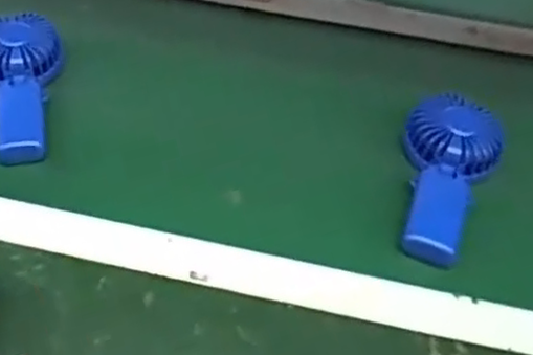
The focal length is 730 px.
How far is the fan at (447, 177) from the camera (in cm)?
65.2
